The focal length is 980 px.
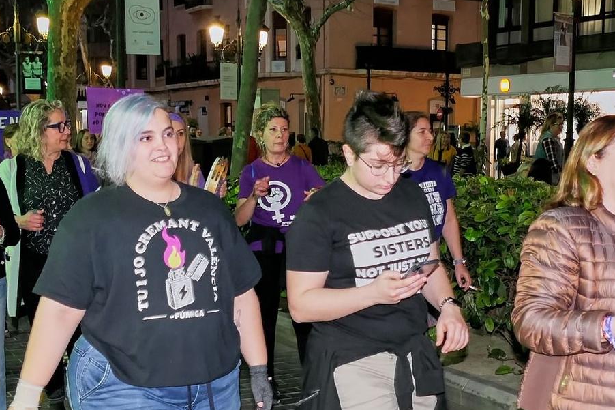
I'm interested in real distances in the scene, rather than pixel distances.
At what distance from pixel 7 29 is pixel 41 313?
199 ft

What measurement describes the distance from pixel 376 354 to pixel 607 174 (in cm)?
107

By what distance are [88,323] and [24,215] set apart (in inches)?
132

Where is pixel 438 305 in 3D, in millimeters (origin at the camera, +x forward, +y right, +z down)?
(3828, 515, 396)

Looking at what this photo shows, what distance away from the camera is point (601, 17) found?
33253 millimetres

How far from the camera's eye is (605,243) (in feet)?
10.6

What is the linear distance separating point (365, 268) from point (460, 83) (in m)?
40.8

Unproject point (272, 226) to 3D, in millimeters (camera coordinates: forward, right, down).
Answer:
(6993, -248, 159)

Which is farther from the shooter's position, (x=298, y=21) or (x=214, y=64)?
(x=214, y=64)

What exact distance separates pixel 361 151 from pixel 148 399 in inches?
47.3

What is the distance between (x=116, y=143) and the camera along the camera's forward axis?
3.41 meters

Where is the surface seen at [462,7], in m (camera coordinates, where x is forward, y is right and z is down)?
(47.84, 7.54, -9.55)

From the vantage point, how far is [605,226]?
3.26m

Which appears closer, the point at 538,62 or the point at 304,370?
the point at 304,370

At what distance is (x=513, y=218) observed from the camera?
750cm

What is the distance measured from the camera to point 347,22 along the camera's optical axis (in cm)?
4542

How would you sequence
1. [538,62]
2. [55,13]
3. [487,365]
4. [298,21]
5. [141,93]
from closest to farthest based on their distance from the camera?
[141,93] < [487,365] < [55,13] < [298,21] < [538,62]

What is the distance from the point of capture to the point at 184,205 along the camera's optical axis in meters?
3.46

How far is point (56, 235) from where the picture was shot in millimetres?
3287

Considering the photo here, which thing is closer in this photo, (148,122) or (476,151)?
(148,122)

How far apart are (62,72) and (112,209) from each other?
13493mm

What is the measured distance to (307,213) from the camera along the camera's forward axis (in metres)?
3.72

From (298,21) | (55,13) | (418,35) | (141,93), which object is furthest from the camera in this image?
(418,35)
